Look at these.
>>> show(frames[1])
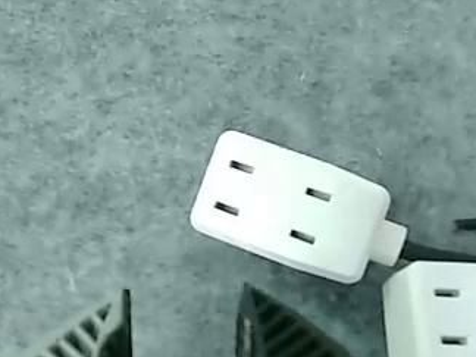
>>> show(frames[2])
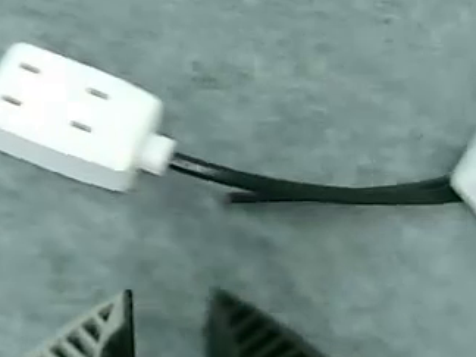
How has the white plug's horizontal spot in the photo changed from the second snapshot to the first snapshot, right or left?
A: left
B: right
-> B
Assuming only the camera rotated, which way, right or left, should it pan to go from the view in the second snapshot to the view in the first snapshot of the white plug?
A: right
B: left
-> B
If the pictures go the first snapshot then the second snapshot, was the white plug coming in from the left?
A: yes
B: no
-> B
